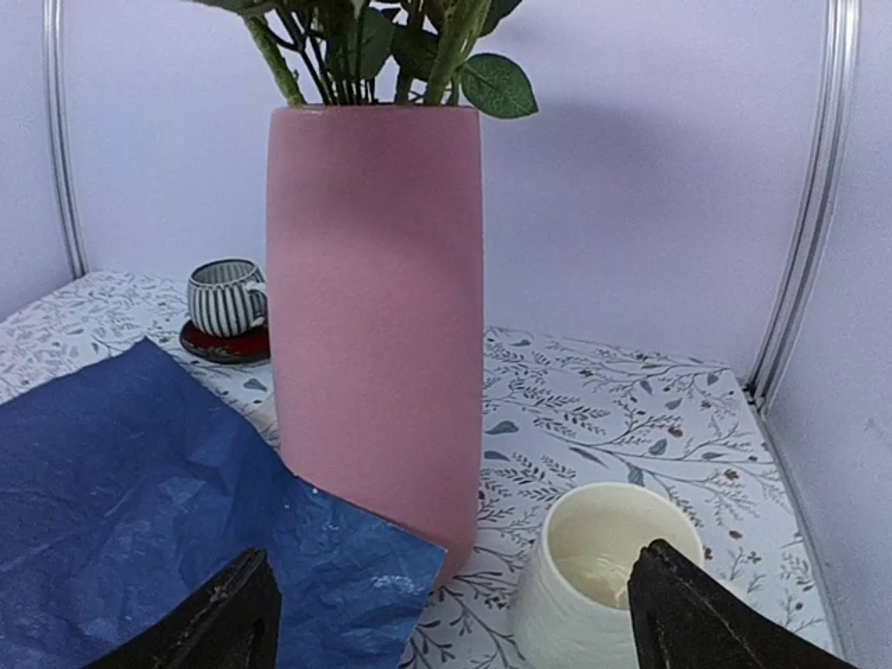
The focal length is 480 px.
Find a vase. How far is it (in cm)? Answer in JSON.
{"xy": [377, 187], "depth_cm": 15.8}
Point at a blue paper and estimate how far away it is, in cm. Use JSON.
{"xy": [137, 484], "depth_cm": 31.2}
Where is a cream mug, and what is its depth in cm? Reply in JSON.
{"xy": [572, 620], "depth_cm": 19.2}
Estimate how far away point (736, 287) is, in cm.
50.1
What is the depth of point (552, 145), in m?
0.489
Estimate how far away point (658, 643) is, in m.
0.078
